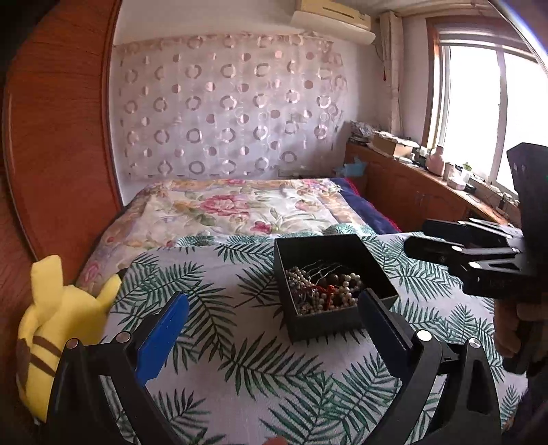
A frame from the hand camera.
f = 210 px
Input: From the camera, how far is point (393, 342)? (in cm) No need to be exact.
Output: 7 centimetres
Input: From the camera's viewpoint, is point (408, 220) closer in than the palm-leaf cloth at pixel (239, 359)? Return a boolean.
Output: False
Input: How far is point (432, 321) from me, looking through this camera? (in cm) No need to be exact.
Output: 22 centimetres
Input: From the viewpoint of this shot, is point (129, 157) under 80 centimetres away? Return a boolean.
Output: False
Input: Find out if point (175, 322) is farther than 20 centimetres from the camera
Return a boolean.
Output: False
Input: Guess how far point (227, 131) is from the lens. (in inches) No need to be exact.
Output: 70 inches
